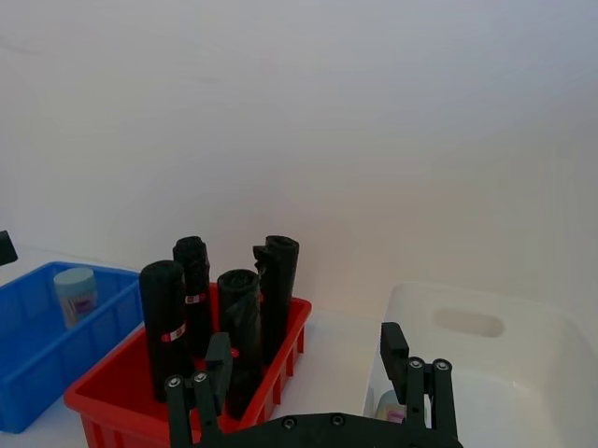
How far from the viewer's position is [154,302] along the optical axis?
36.3cm

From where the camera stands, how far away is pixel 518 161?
1.431 ft

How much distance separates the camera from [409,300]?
0.46m

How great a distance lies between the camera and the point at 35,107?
65.6cm

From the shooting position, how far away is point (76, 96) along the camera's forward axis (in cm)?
62.1

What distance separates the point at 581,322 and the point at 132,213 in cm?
72.0

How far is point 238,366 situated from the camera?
36.4 cm

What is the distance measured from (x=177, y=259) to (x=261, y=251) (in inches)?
3.89

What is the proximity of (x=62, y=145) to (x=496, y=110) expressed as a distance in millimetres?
706

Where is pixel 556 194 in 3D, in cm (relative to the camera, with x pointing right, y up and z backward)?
(30.8, 3.6, -43.4)

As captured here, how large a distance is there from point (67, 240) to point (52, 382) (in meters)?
0.43

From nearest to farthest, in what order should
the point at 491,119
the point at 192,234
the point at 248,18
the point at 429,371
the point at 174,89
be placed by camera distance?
the point at 429,371
the point at 491,119
the point at 248,18
the point at 174,89
the point at 192,234

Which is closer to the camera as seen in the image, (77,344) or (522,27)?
(522,27)

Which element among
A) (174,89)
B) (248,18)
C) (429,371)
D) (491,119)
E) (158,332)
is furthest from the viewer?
(174,89)

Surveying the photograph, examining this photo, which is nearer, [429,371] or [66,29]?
[429,371]

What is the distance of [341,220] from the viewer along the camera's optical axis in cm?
54.3

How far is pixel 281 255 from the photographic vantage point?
430 mm

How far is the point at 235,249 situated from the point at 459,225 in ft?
1.16

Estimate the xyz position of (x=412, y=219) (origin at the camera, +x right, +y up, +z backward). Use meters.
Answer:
(0.158, 0.006, -0.506)

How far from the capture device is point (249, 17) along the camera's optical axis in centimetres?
48.8

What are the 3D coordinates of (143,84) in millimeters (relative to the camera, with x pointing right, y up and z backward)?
(-243, 221, -575)

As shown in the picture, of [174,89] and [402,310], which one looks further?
[174,89]

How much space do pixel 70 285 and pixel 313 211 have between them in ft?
1.16
